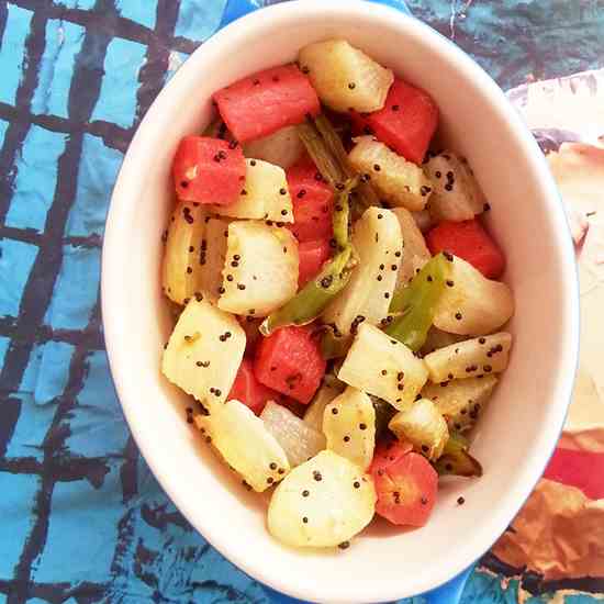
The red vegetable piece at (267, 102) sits 36.7 centimetres from the camera.
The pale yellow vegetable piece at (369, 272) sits 36.9 centimetres from the camera.
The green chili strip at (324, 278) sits 36.6 centimetres from the camera.
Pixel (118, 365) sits 36.0 centimetres from the camera.
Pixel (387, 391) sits 36.9 centimetres from the camera.
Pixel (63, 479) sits 42.4 centimetres from the camera.
